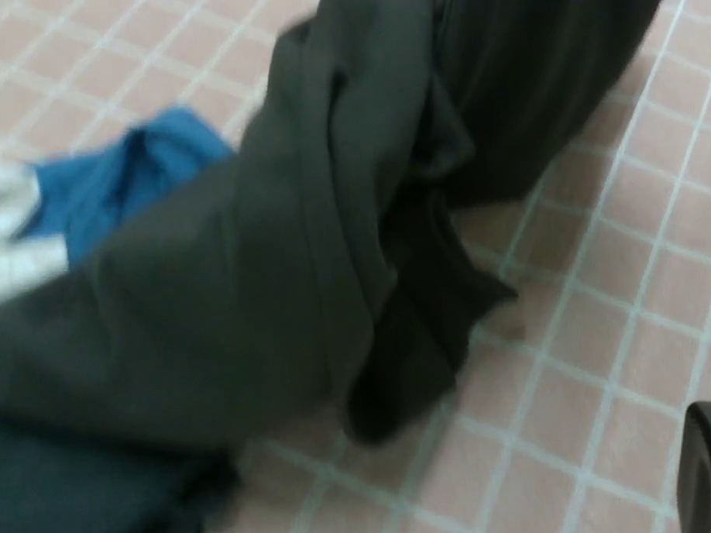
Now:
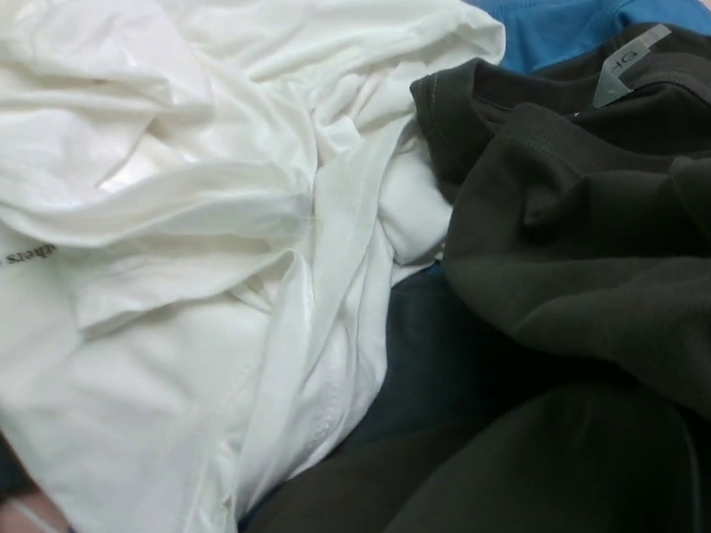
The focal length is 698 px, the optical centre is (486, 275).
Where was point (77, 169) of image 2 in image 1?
out of view
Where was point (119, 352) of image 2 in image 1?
out of view
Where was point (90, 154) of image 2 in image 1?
out of view
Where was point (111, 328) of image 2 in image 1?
out of view
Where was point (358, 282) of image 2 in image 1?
out of view
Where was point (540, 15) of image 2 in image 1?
[71, 172]
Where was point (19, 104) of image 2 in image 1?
out of view
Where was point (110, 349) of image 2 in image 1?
out of view
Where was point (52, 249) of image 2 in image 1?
out of view
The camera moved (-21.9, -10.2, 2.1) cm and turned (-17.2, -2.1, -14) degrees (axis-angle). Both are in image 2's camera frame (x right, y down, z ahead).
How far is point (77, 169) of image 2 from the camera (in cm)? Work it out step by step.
Same point in image 1: out of view, so can't triangulate
Depth: about 27.7 cm
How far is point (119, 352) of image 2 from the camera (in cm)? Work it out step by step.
Same point in image 1: out of view, so can't triangulate
Depth: about 27.5 cm
